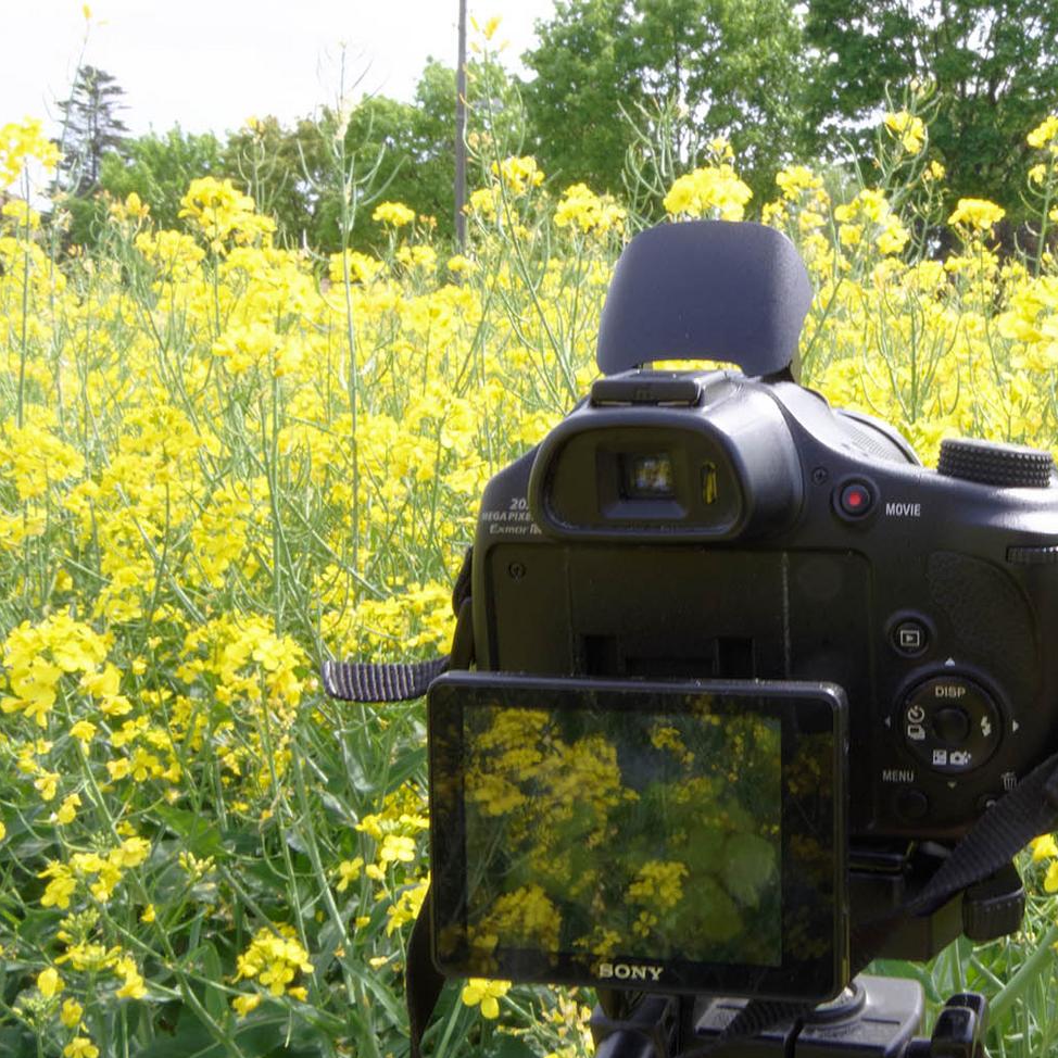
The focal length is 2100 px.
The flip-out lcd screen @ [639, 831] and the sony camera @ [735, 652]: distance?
Around 4.6 cm, point to point.

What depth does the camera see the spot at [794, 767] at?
The camera is 39.0 cm from the spot at [794, 767].

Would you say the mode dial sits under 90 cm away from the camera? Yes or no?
Yes.

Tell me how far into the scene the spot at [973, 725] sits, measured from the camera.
Depth: 42.0 cm.

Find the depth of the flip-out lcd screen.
Approximately 40.0 cm.

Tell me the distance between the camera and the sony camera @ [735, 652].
Maybe 42.5 cm.

